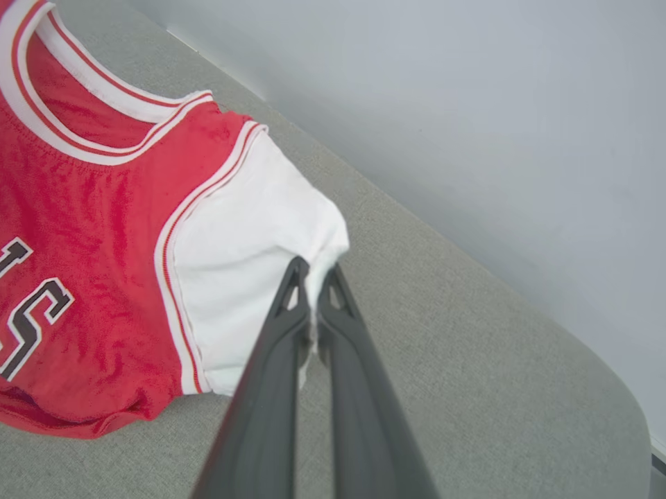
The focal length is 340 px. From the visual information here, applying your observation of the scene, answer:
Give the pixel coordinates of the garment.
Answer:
(75,243)

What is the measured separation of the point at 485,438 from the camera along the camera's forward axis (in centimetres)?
30.3

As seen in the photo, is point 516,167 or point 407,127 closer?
point 516,167

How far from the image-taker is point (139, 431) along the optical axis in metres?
0.233

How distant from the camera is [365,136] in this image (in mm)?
555

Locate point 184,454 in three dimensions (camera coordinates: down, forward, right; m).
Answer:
(0.148, 0.236, -0.107)

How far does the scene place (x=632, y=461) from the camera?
1.146 ft

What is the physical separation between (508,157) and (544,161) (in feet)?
0.133

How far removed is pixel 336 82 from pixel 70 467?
535 mm

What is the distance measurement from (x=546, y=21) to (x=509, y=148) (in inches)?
5.65

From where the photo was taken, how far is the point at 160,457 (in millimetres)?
232

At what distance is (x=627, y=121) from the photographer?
34.6 centimetres

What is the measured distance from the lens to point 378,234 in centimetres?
35.7

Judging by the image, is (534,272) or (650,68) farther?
(534,272)

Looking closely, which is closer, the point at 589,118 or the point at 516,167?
the point at 589,118

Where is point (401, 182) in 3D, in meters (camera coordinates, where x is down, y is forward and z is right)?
(-0.113, 0.579, 0.114)

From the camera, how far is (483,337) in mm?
343

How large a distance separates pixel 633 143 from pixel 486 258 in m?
0.269
